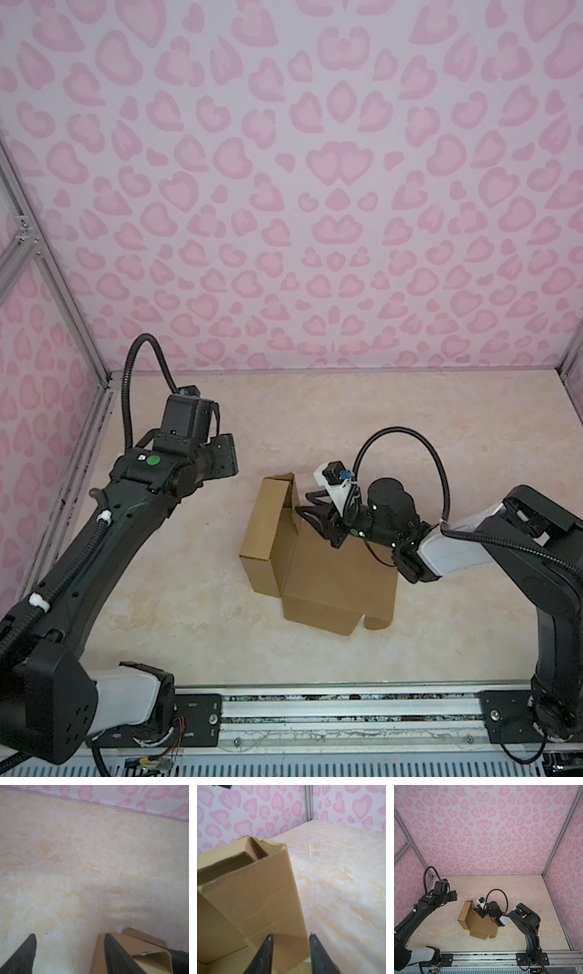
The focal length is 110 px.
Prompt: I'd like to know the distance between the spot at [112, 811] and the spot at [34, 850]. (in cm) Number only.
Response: 31.5

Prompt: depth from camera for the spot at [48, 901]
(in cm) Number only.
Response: 27.0

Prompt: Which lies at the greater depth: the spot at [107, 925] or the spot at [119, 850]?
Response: spot at [119, 850]

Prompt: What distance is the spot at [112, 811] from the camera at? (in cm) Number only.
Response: 42.0

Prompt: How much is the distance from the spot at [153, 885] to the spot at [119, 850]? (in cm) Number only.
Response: 14.8

